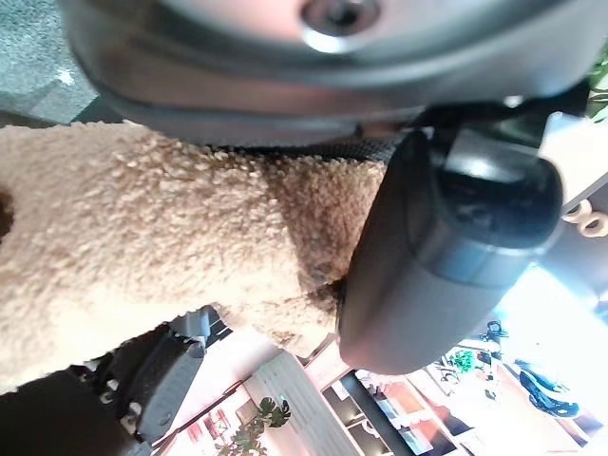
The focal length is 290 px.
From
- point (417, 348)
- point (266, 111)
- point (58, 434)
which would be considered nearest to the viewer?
point (266, 111)

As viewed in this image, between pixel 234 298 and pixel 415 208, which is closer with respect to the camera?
pixel 415 208

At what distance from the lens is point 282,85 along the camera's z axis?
0.049 m

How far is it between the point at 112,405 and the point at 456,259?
16.1 centimetres

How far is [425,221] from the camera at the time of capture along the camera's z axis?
0.178ft

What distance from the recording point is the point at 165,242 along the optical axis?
69 mm

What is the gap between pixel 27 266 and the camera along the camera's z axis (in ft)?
0.203

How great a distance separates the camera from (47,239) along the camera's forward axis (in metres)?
0.063

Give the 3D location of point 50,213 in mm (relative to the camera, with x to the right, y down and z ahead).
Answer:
(-61, -6, 65)

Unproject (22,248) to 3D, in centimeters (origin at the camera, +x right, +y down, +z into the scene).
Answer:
(-6.5, 0.2, 6.2)

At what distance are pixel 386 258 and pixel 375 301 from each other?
0.012m

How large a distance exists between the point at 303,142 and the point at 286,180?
0.013m

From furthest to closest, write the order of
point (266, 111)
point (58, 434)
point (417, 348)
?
1. point (58, 434)
2. point (417, 348)
3. point (266, 111)

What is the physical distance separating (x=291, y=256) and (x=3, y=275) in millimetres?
62

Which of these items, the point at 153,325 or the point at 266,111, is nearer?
the point at 266,111

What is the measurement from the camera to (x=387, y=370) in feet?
0.280

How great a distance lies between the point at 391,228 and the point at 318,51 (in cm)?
3.5

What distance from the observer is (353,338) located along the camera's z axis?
81mm

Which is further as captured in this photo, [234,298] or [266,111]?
[234,298]

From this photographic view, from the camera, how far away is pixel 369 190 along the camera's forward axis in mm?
80

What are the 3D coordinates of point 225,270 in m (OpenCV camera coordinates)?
(-0.023, 0.008, 0.072)

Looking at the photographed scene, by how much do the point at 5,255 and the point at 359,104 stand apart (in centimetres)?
8.1

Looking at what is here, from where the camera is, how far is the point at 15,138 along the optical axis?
0.071 metres
